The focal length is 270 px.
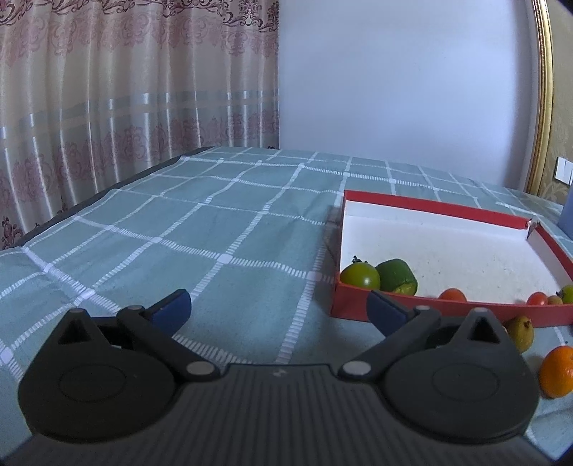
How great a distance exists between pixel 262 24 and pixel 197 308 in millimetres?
1366

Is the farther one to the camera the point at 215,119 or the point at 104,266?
the point at 215,119

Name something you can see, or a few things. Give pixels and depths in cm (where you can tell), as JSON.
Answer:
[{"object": "green round fruit", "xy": [360, 276], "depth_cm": 18.3}, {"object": "white floor", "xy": [448, 251], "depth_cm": 26.0}, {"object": "green pepper-like fruit", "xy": [398, 276], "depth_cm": 18.7}, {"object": "curtain", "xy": [125, 108], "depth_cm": 71.2}, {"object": "small yellow pear-like fruit", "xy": [519, 332]}]

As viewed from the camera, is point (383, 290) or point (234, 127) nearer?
point (383, 290)

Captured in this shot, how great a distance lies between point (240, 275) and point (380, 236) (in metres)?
0.164

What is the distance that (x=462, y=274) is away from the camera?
225mm

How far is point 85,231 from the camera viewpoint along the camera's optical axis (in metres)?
0.289

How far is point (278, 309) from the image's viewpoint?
196 mm

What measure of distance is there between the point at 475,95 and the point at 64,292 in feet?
4.205

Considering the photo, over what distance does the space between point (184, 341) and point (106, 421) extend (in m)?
0.135

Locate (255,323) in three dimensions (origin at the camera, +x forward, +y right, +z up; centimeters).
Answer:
(18.2, -1.7, -6.9)

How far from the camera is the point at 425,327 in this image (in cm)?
7.7

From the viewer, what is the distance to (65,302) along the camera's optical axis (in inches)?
6.73

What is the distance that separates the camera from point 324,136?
120.5cm

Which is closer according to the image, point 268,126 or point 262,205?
point 262,205

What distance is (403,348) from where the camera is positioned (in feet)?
0.218

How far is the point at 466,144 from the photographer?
2.828 ft

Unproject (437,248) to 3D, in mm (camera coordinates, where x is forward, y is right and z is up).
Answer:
(266, 180, -24)
